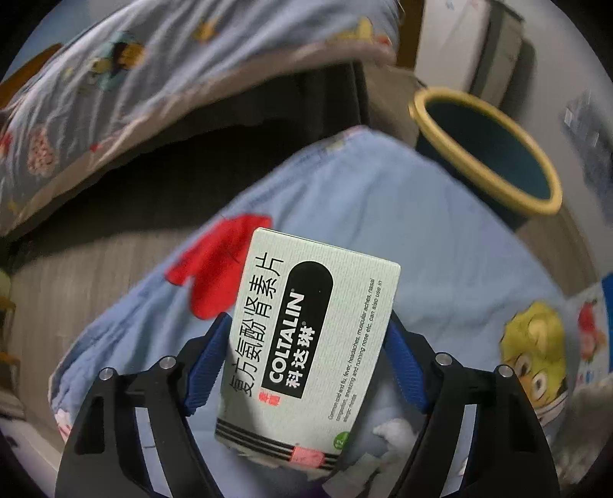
**Assess if the point at (149, 340) is at a larger distance from the camera than the point at (356, 321).
A: No
B: Yes**
B

**Compare the depth of the point at (356, 165) and the point at (253, 384). Which is farther?
A: the point at (356, 165)
B: the point at (253, 384)**
A

**What is the distance between the camera and the point at (358, 136)?
A: 49.6 centimetres
B: 23.7 centimetres**
B

